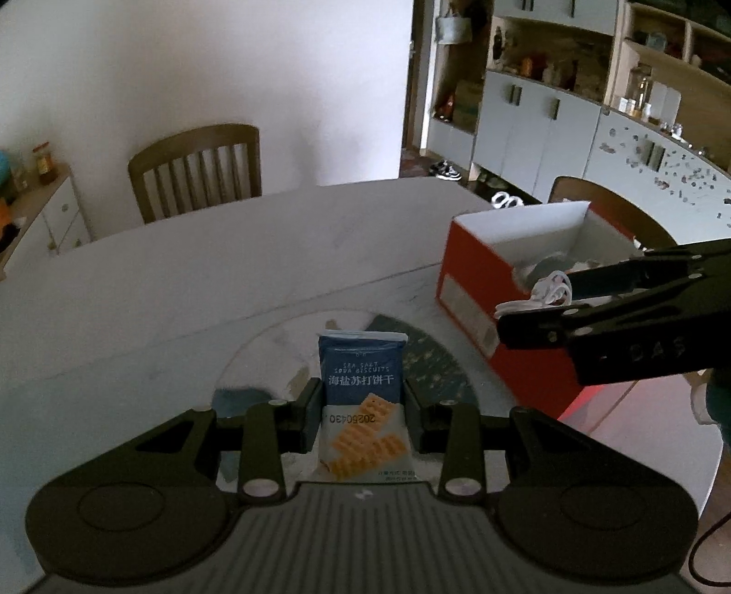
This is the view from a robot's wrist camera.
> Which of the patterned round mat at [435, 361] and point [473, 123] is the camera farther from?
Point [473, 123]
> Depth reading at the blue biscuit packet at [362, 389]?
15.2 cm
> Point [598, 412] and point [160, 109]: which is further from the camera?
Point [160, 109]
